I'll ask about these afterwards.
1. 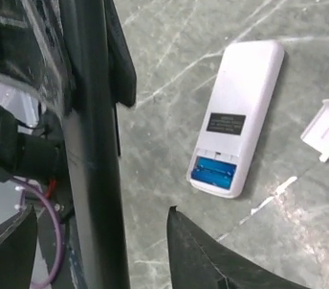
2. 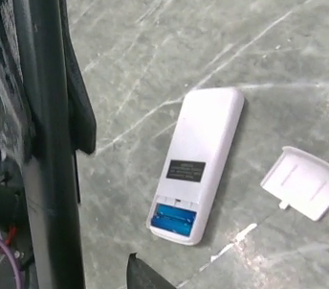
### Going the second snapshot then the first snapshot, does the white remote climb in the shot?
Yes.

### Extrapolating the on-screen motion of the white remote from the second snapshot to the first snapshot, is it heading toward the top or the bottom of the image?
The top.

